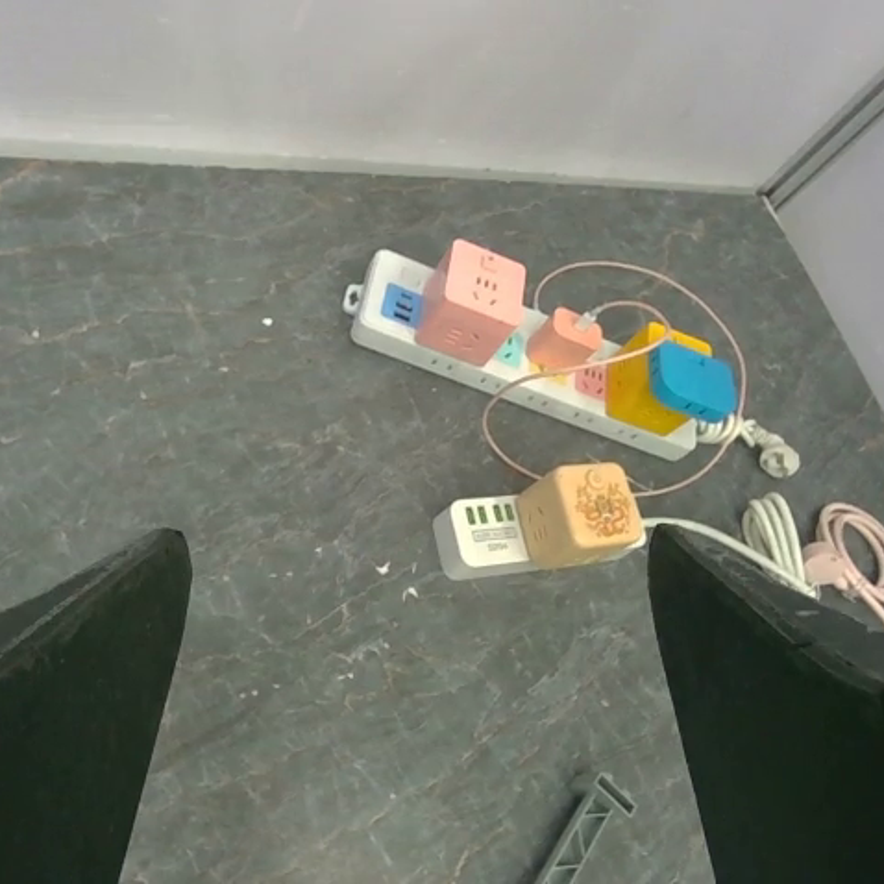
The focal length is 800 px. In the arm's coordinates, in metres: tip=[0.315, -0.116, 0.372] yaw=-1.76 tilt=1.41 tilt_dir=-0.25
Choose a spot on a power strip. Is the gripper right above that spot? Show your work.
Power strip: pixel (479, 542)
Going straight down, the gripper lands at: (186, 779)
Gap right in the image: about 0.169 m
Gap up in the image: about 0.154 m
Image right, in the arm's axes = (cos(yaw), sin(yaw)) = (cos(-1.76), sin(-1.76)) = (-0.188, -0.982)
Image up, in the arm's axes = (-sin(yaw), cos(yaw)) = (0.982, -0.188)
Move = gap right * image right + gap up * image up = 0.169 * (-0.188, -0.982) + 0.154 * (0.982, -0.188) = (0.119, -0.195) m
Target = tip + move = (0.315, -0.116) + (0.119, -0.195) = (0.434, -0.311) m
Distance to move = sqrt(0.119^2 + (-0.195)^2) = 0.228 m
Lined up (within 0.02 m)? 0.228 >= 0.02, so no
